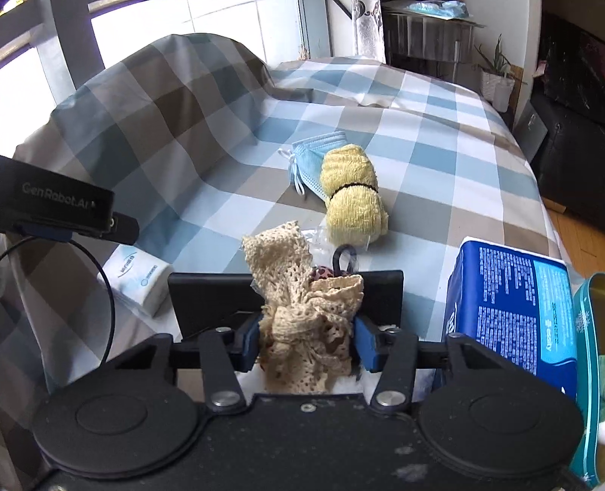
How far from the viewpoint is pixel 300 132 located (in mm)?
412

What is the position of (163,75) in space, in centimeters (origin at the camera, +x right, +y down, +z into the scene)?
(-19.7, -23.2, 28.8)

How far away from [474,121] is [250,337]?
516mm

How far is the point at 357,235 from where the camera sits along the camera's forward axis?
0.231 m

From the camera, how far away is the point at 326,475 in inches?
1.42

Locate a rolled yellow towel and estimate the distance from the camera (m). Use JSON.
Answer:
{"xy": [354, 200], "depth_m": 0.227}

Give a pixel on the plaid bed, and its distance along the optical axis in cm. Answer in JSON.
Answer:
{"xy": [435, 151], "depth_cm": 34.4}

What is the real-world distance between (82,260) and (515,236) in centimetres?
45.1

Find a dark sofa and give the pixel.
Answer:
(575, 113)

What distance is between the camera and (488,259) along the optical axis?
0.521 ft

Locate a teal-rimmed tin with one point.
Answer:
(590, 378)

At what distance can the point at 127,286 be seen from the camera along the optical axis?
0.705 feet

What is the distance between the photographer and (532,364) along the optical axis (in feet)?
0.357

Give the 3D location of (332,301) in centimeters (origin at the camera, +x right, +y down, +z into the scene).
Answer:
(1.0, 2.3, 12.1)

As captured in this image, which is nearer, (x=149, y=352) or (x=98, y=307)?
(x=149, y=352)

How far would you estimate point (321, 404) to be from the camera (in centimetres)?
5.5

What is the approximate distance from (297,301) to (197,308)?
0.099m

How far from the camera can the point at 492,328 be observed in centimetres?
12.9

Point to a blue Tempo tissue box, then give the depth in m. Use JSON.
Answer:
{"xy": [507, 302], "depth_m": 0.136}

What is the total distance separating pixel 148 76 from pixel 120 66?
0.147 feet

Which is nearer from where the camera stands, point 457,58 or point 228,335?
point 228,335

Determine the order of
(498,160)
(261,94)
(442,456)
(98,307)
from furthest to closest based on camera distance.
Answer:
(261,94), (498,160), (98,307), (442,456)

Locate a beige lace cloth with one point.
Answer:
(303, 302)
